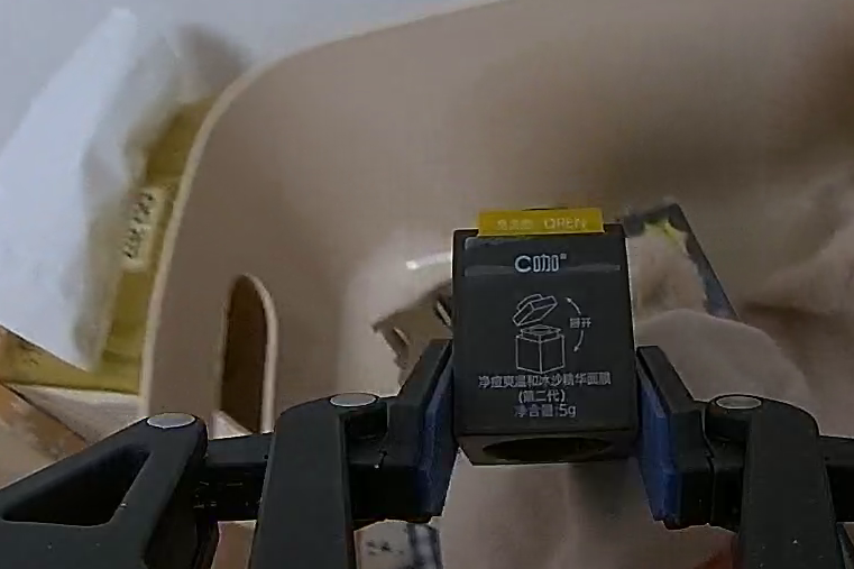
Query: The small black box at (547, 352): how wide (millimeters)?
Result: 29 mm.
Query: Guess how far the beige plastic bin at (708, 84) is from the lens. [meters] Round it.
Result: 0.28 m.
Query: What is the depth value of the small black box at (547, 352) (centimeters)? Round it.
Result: 14 cm.
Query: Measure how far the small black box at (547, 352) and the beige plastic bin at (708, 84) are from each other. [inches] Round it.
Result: 7 in.
